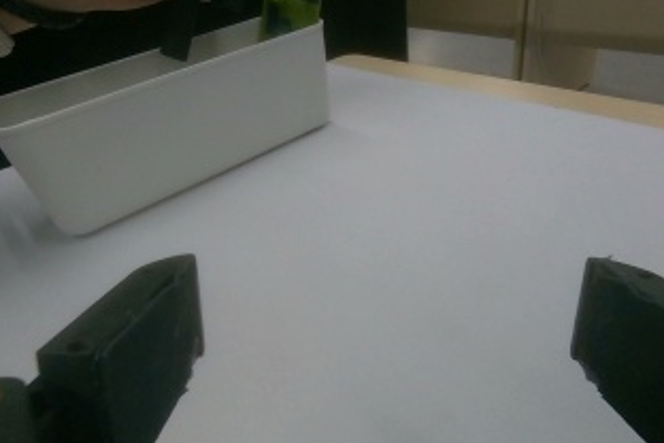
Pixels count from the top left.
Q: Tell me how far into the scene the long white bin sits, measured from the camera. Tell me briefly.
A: 13.3 in.
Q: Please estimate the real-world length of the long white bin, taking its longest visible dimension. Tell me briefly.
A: 10.0 in.
